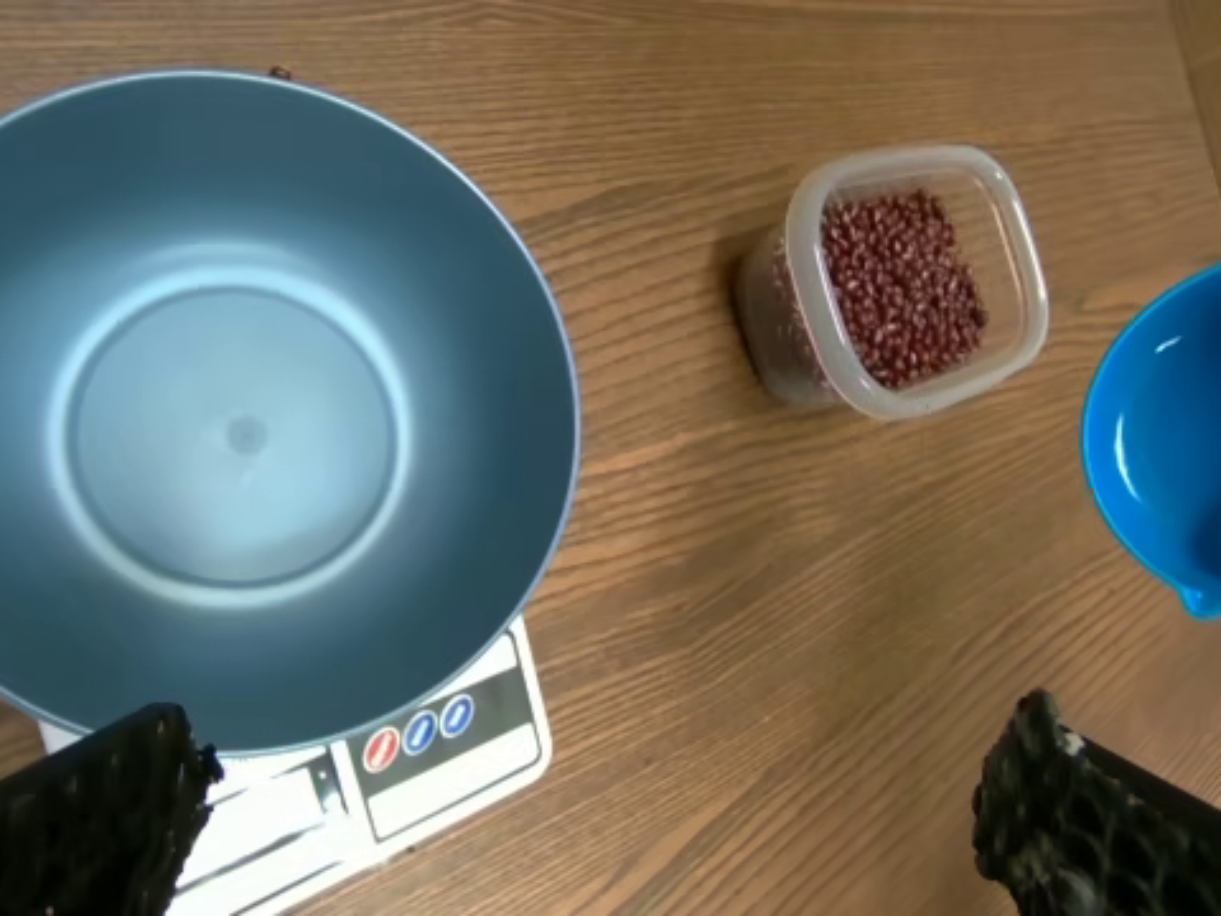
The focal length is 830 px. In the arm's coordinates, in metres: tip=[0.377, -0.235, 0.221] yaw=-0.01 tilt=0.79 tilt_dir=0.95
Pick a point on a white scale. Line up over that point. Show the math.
White scale: pixel (319, 810)
Going straight down, the gripper lands at: (318, 660)
Gap right in the picture ~ 0.015 m
Gap up in the picture ~ -0.053 m
Picture right, in the arm's axes = (cos(yaw), sin(yaw)) = (cos(-0.01), sin(-0.01)) = (1.000, -0.010)
Picture up, in the arm's axes = (-sin(yaw), cos(yaw)) = (0.010, 1.000)
Move = gap right * picture right + gap up * picture up = 0.015 * (1.000, -0.010) + (-0.053) * (0.010, 1.000) = (0.014, -0.053) m
New position = tip + move = (0.377, -0.235) + (0.014, -0.053) = (0.391, -0.288) m
Length of the move = sqrt(0.014**2 + (-0.053)**2) = 0.055 m
Lined up before the move (within 0.02 m)? 0.055 >= 0.02, so no
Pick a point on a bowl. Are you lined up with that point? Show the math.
Bowl: pixel (207, 418)
Going straight down, the gripper lands at: (318, 660)
Gap right in the picture ~ -0.032 m
Gap up in the picture ~ 0.070 m
Picture right, in the arm's axes = (cos(yaw), sin(yaw)) = (cos(-0.01), sin(-0.01)) = (1.000, -0.010)
Picture up, in the arm's axes = (-sin(yaw), cos(yaw)) = (0.010, 1.000)
Move = gap right * picture right + gap up * picture up = -0.032 * (1.000, -0.010) + 0.070 * (0.010, 1.000) = (-0.031, 0.070) m
New position = tip + move = (0.377, -0.235) + (-0.031, 0.070) = (0.346, -0.165) m
Length of the move = sqrt((-0.031)**2 + 0.070**2) = 0.077 m
Lined up (within 0.02 m)? 0.077 >= 0.02, so no
